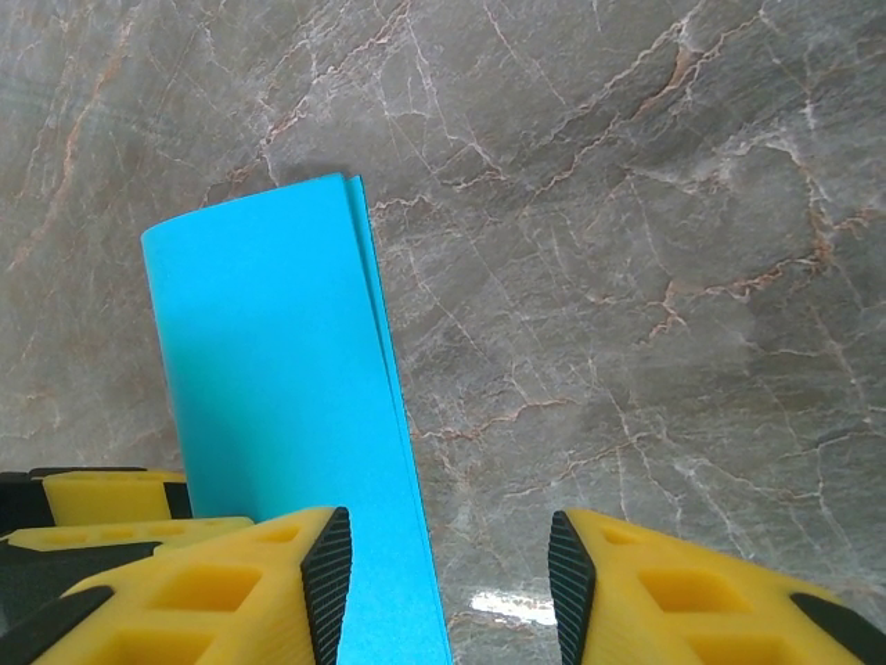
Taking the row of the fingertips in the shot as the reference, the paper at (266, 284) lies above it.
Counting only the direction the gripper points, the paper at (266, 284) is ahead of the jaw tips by 9.2 cm.
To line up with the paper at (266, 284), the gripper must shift left.
